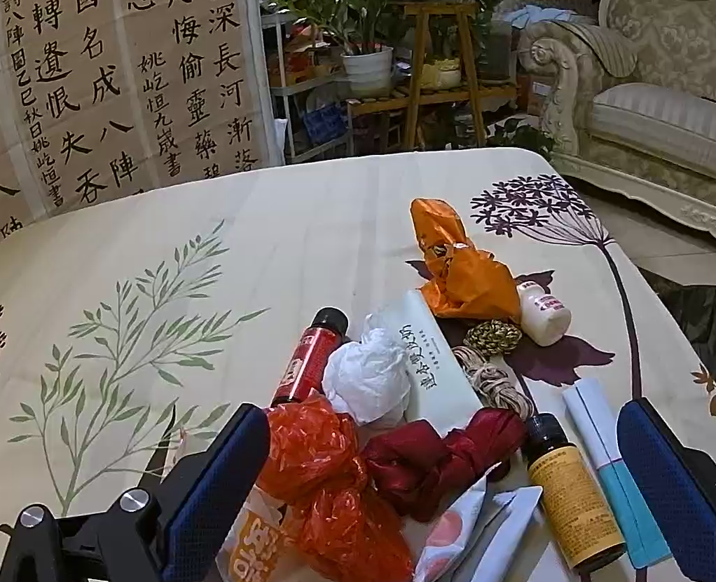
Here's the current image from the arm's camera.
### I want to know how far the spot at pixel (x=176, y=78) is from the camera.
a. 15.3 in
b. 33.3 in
b. 33.3 in

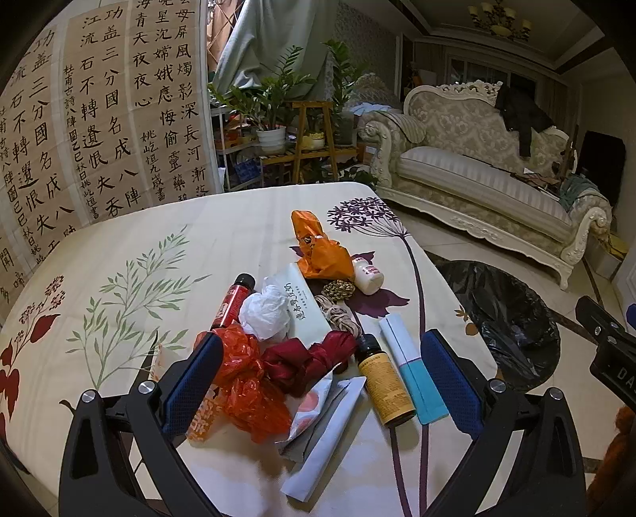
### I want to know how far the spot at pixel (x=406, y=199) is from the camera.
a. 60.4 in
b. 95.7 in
a. 60.4 in

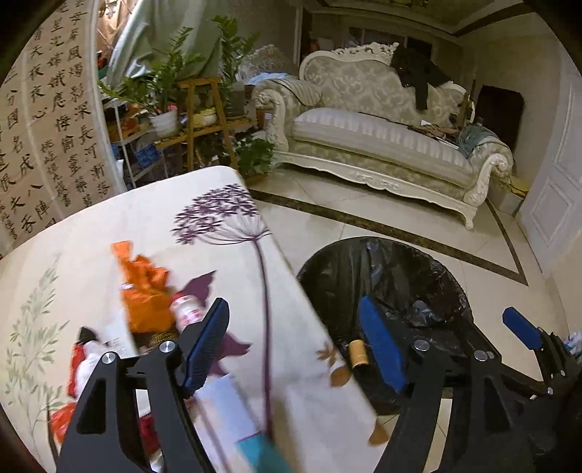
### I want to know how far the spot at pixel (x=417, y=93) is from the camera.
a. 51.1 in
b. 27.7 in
a. 51.1 in

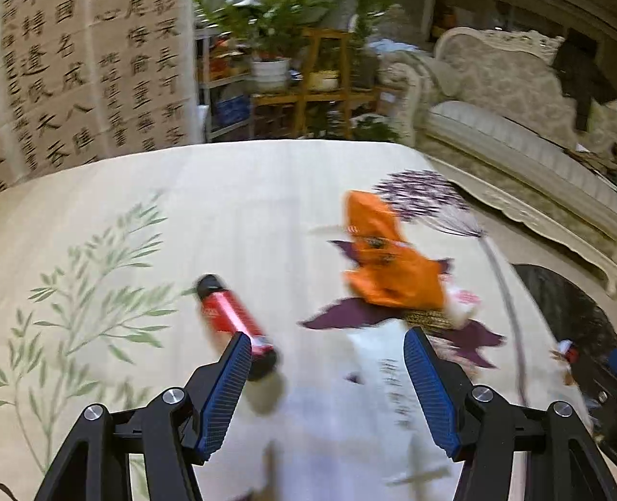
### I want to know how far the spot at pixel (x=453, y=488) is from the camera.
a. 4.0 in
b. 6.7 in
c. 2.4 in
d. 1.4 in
a. 4.0 in

